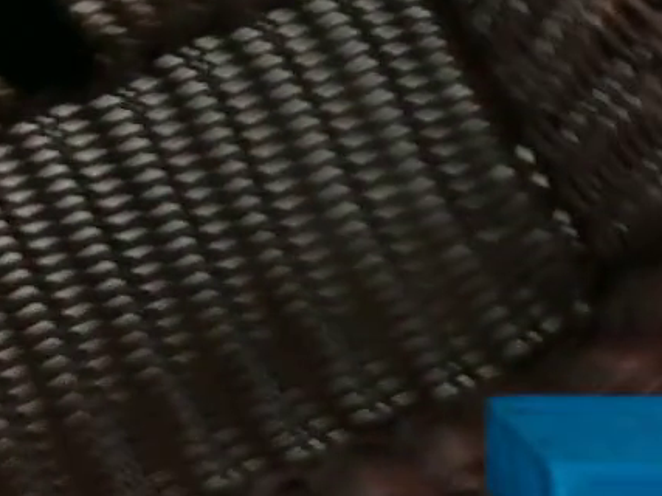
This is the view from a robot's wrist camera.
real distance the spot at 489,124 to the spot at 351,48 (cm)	7
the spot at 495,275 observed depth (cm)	38
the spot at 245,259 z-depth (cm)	39
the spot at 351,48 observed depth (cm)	41
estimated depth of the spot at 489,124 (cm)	40
